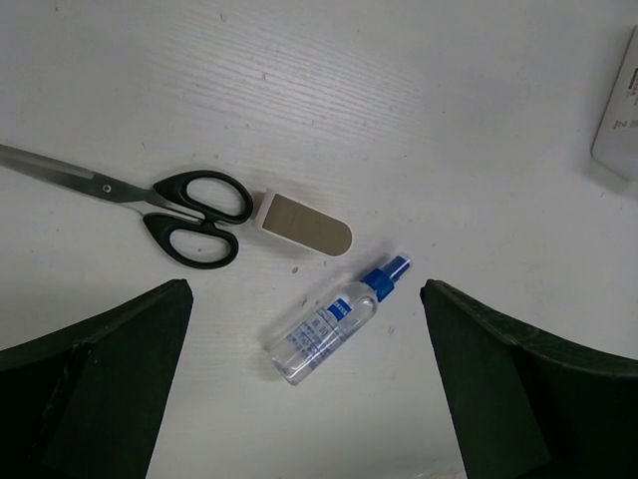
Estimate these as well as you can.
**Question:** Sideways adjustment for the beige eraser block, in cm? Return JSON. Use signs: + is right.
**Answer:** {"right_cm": -1.6}

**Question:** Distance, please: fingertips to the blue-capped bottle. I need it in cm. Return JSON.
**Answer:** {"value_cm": 14.1}

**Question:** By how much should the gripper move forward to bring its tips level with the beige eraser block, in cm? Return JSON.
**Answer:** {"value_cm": 8.7}

